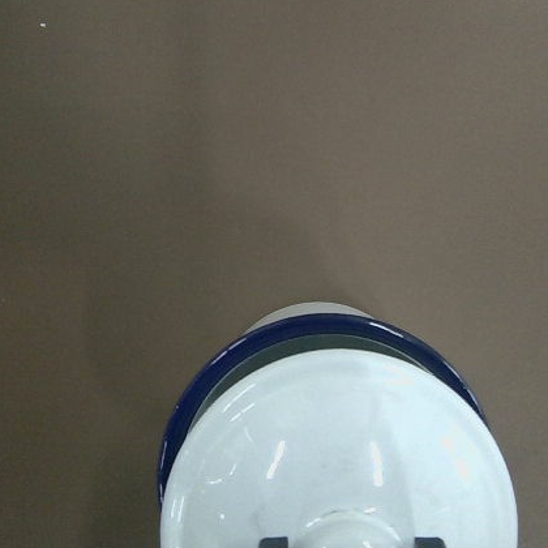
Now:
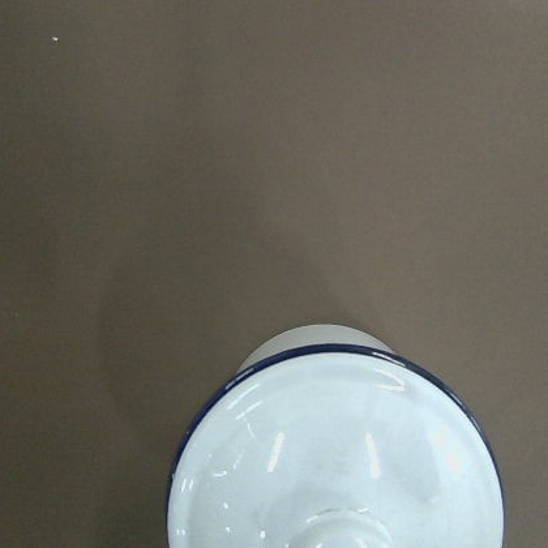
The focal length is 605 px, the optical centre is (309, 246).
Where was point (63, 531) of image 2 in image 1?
[49, 518]
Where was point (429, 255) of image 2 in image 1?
[417, 243]
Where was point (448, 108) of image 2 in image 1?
[436, 96]
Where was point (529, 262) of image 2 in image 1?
[516, 251]
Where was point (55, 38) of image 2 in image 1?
[43, 24]
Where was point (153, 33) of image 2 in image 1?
[141, 19]
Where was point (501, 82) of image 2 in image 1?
[490, 70]
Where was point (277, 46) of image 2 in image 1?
[265, 33]
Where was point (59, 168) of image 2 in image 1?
[46, 155]
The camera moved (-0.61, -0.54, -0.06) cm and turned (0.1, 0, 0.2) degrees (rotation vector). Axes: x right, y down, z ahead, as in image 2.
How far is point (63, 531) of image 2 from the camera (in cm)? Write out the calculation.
Same point in image 1: (49, 518)
Lens distortion: small
Corrected for the turn = (49, 518) rotated by (-0.1, 0, -0.2) degrees = (50, 520)
Disparity in x = 50 - 63 = -13 px
Pixels from centre = 50 - 309 = -259 px
Depth = (focal length · move right - pixels from centre · move ahead) / disparity = (605 · (-0.61) - (-259) · (-0.06)) / (-13) = (-369.05 - 15.54) / (-13) = -384.59 / (-13) = 29.6 cm
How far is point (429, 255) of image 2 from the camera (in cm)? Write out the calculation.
Same point in image 1: (417, 243)
Lens distortion: small
Corrected for the turn = (417, 243) rotated by (-0.1, 0, -0.2) degrees = (417, 244)
Disparity in x = 417 - 429 = -12 px
Pixels from centre = 417 - 309 = 108 px
Depth = (focal length · move right - pixels from centre · move ahead) / disparity = (605 · (-0.61) - 108 · (-0.06)) / (-12) = (-369.05 - (-6.48)) / (-12) = -362.57 / (-12) = 30.2 cm
